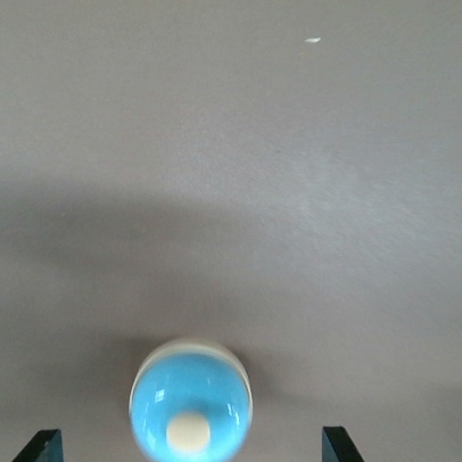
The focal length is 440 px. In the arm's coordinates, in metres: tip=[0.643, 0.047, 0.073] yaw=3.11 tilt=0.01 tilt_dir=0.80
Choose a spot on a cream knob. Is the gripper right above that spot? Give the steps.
Cream knob: at (188, 432)
Spot straight below the gripper: (195, 408)
Gap right in the image ~ -0.004 m
Gap up in the image ~ -0.011 m
Image right, in the arm's axes = (cos(yaw), sin(yaw)) = (cos(3.11), sin(3.11)) = (-1.000, 0.032)
Image up, in the arm's axes = (-sin(yaw), cos(yaw)) = (-0.032, -1.000)
Move = gap right * image right + gap up * image up = -0.004 * (-1.000, 0.032) + (-0.011) * (-0.032, -1.000) = (0.004, 0.011) m
New position = tip + move = (0.643, 0.047) + (0.004, 0.011) = (0.647, 0.058) m
Distance to move = sqrt(0.004**2 + 0.011**2) = 0.012 m
Lined up (within 0.02 m)? 0.012 < 0.02, so yes
